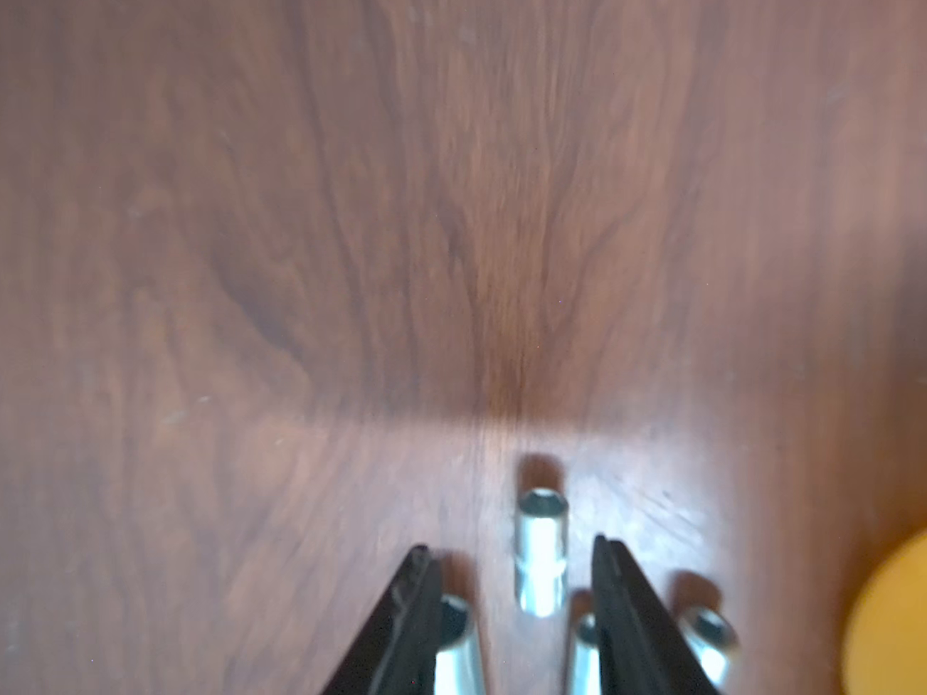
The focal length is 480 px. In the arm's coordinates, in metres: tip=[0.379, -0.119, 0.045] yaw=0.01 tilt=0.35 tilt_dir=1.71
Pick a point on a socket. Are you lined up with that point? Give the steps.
Socket: at (541, 553)
Spot straight below the gripper: (530, 463)
Offset right in the picture ≈ 0.003 m
Offset up in the picture ≈ -0.021 m
Picture right, in the arm's axes = (cos(yaw), sin(yaw)) = (cos(0.01), sin(0.01)) = (1.000, 0.010)
Picture up, in the arm's axes = (-sin(yaw), cos(yaw)) = (-0.010, 1.000)
Move = offset right × picture right + offset up × picture up = 0.003 × (1.000, 0.010) + (-0.021) × (-0.010, 1.000) = (0.003, -0.021) m
Target = tip + move = (0.379, -0.119) + (0.003, -0.021) = (0.382, -0.140) m
Distance to move = √(0.003² + (-0.021)²) = 0.021 m
Lined up (within 0.02 m)? 0.021 ≥ 0.02, so no
